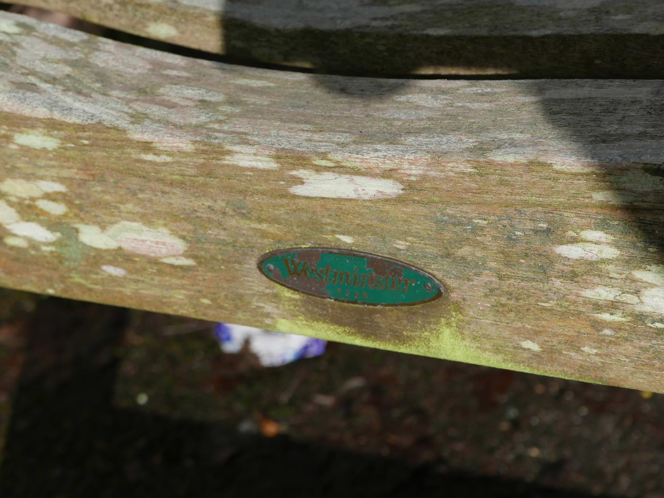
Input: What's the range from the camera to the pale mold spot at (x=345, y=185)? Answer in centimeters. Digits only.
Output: 26.4
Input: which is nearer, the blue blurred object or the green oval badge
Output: green oval badge
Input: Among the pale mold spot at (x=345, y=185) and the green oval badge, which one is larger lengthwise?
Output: green oval badge
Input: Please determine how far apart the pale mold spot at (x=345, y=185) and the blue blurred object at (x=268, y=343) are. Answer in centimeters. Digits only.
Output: 40.7
